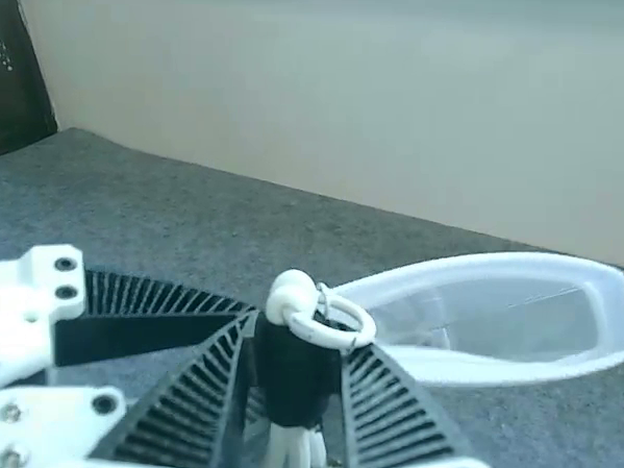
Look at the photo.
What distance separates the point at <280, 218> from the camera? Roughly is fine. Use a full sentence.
Seen from the camera, the point at <280, 218> lies at a depth of 21 in.
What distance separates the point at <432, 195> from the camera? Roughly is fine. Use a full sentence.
Seen from the camera, the point at <432, 195> lies at a depth of 20 in.
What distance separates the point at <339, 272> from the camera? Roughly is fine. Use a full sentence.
Seen from the camera, the point at <339, 272> lies at a depth of 17 in.
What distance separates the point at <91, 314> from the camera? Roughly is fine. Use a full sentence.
Seen from the camera, the point at <91, 314> lies at a depth of 6 in.
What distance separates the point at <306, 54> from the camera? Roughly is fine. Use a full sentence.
Seen from the camera, the point at <306, 54> lies at a depth of 19 in.
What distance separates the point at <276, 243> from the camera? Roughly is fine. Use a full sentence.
Seen from the camera, the point at <276, 243> lies at a depth of 19 in.
